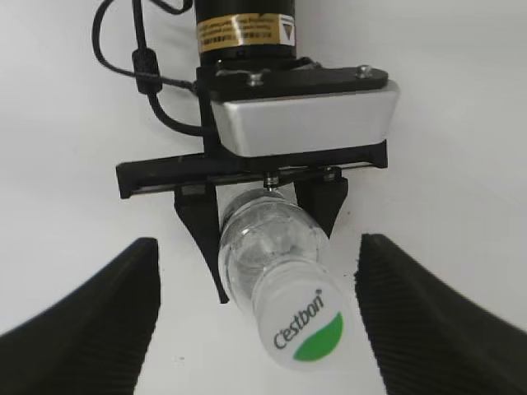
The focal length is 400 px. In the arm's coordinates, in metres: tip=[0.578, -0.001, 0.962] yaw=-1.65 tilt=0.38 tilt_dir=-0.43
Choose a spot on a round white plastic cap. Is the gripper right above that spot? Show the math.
Round white plastic cap: at (301, 322)
Where the gripper would land: (236, 222)
Offset right in the image ≈ 0.014 m
Offset up in the image ≈ -0.020 m
Image right, in the arm's axes = (cos(yaw), sin(yaw)) = (cos(-1.65), sin(-1.65)) = (-0.079, -0.997)
Image up, in the arm's axes = (-sin(yaw), cos(yaw)) = (0.997, -0.079)
Move = offset right × image right + offset up × image up = 0.014 × (-0.079, -0.997) + (-0.020) × (0.997, -0.079) = (-0.021, -0.012) m
Goal = tip + move = (0.578, -0.001) + (-0.021, -0.012) = (0.557, -0.013) m
Distance to move = √((-0.021)² + (-0.012)²) = 0.024 m
Lined up (within 0.02 m)? 0.024 ≥ 0.02, so no
